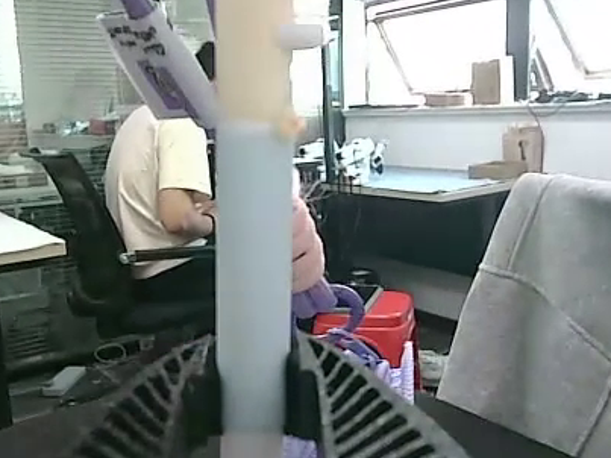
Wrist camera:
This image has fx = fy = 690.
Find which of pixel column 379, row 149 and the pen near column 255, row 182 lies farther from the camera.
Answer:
pixel column 379, row 149
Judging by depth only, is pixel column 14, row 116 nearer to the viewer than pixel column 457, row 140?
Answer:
yes
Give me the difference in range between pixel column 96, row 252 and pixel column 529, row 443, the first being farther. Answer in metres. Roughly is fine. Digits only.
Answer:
1.4
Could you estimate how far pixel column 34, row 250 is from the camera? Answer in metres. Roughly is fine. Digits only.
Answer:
1.3
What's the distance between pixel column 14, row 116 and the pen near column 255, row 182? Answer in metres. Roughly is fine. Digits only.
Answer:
2.7
